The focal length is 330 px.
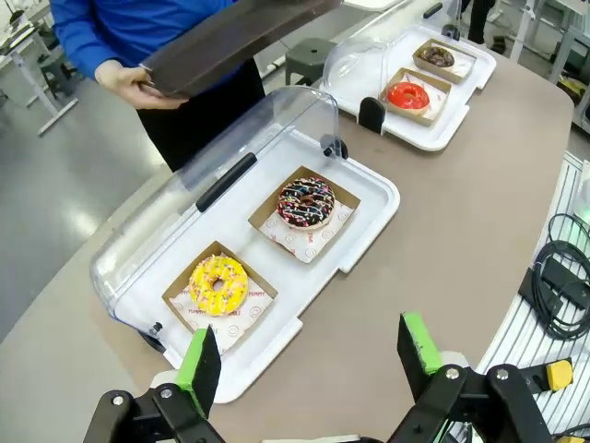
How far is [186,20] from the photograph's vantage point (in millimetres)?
582

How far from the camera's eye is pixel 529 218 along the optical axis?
0.52 metres

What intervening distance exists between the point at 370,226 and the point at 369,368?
22.0cm

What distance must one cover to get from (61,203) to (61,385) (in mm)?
1219

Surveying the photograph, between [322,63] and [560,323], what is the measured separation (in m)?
1.54

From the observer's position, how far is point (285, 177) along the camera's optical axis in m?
0.61

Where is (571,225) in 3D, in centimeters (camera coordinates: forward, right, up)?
(64.3, 70.6, 0.2)

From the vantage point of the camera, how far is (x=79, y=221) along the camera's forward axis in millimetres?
1802

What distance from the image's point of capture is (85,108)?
240.2 centimetres

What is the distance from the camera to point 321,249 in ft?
1.73

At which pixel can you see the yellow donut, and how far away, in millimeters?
(218, 285), 510 millimeters

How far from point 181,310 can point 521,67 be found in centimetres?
104.4

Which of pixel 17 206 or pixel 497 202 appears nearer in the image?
pixel 497 202

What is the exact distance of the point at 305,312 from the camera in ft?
1.62

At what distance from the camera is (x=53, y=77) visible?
8.417 feet

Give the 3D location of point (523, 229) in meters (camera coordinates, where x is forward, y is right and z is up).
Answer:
(0.511, 0.418, -0.005)

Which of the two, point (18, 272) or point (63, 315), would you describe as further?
point (18, 272)

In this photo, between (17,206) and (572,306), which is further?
(17,206)
